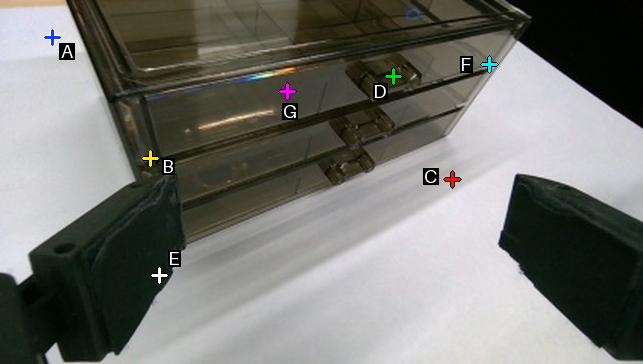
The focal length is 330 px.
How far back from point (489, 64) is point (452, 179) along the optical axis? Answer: About 3.4cm
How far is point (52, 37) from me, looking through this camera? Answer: About 24.9cm
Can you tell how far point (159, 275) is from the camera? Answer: About 7.9cm
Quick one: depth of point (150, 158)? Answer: About 11.7cm
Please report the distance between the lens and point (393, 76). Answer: About 15.8cm
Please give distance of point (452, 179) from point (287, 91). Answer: About 16.8cm
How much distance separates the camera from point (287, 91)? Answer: About 13.1cm
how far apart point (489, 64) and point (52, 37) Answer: About 31.9cm
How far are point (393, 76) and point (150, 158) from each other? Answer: About 11.2cm
